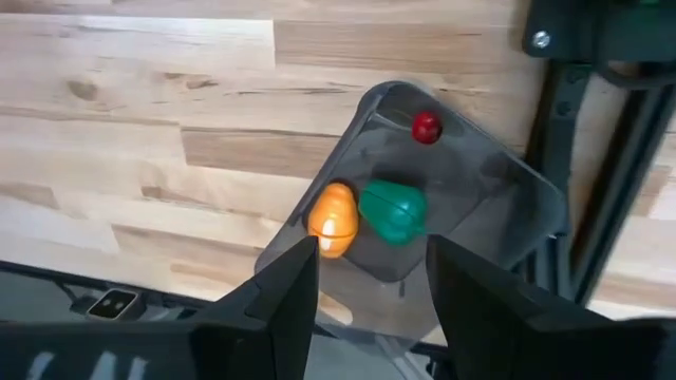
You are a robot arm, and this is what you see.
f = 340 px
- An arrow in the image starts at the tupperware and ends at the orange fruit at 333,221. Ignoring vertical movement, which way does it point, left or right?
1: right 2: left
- 2: left
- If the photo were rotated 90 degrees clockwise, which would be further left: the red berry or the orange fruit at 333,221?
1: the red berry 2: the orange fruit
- 2: the orange fruit
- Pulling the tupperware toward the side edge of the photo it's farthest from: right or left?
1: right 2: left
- 2: left
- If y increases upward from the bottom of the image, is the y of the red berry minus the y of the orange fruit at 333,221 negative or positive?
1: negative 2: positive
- 2: positive
